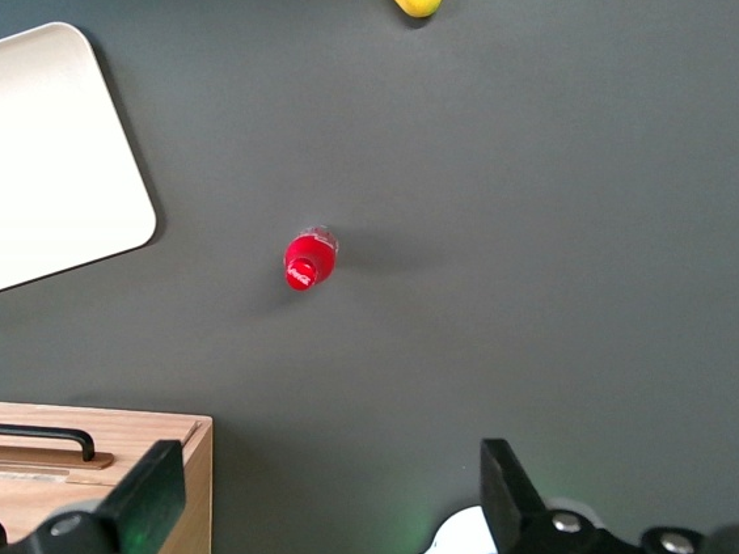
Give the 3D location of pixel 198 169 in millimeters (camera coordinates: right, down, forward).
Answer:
(-205, -129, 599)

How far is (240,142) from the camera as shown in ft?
1.948

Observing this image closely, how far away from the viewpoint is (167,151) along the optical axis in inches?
23.37

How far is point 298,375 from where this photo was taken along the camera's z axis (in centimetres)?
64.6

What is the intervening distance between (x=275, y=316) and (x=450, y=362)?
0.230 metres

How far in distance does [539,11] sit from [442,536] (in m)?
0.668

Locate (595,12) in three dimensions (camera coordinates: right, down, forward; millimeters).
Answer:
(250, -294, 560)

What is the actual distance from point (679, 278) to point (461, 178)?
297 millimetres

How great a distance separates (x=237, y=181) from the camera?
23.72 inches

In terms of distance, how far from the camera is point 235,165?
1.964 ft

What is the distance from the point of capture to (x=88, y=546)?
9.4cm

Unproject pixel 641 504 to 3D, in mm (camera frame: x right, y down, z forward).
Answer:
(368, 309, 687)

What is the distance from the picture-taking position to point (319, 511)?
0.687 meters

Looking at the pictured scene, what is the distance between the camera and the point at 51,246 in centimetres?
61.0

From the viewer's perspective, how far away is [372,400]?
2.153ft

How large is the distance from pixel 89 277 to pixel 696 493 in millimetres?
844

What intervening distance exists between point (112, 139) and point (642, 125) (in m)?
0.622

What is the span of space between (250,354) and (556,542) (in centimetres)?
58.5
